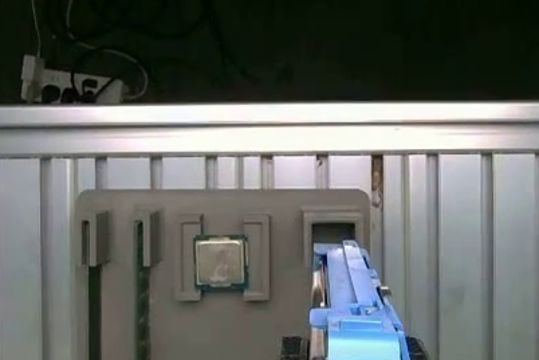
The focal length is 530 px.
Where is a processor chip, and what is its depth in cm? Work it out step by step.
Position in the image: (219, 255)
Opposite edges: (195, 262), (246, 262)
Size in the image = 246 − 195 = 51 px
Physical size ≈ 3.5 cm
Depth = focal length × physical size ÷ size in the image = 530 × 3.5 ÷ 51 = 36.4 cm
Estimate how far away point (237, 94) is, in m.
1.23
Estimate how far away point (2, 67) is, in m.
1.22
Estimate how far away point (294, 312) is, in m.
0.38
